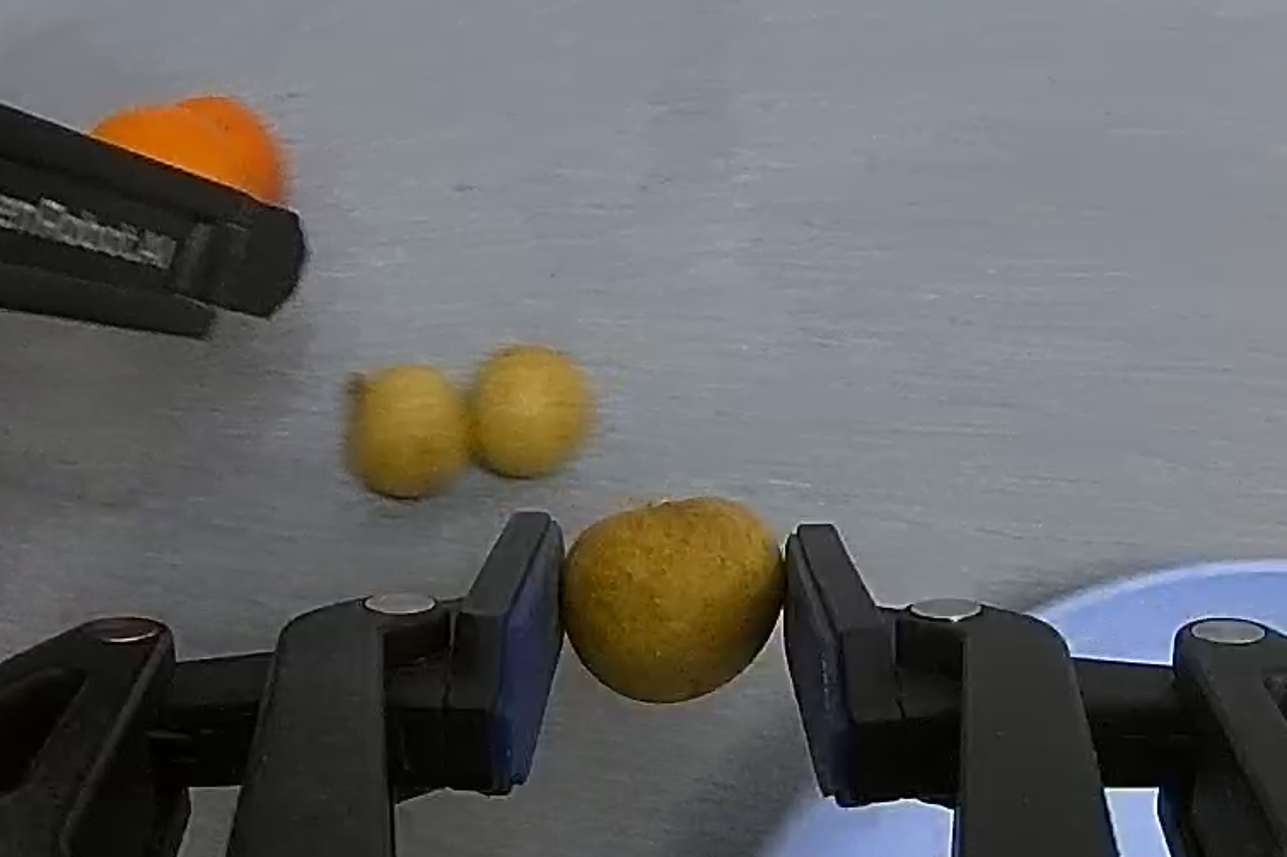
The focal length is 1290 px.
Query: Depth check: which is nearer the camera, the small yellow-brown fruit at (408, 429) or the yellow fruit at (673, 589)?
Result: the yellow fruit
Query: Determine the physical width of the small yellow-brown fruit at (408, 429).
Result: 2.5 cm
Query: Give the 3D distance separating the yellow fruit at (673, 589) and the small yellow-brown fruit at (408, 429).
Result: 12.9 cm
